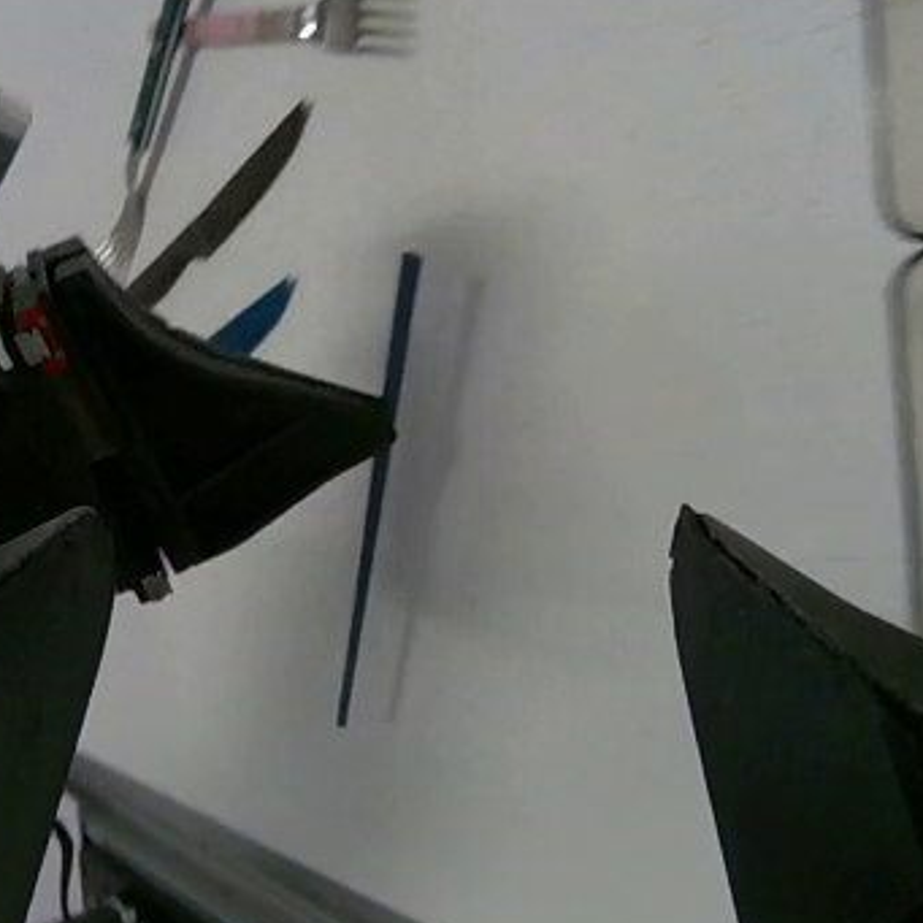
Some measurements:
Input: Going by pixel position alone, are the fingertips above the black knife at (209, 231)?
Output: no
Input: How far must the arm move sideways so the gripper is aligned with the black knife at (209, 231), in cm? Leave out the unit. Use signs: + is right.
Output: -10.6
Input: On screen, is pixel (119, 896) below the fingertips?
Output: yes
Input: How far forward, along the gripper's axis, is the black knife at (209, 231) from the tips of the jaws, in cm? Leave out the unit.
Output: 31.2
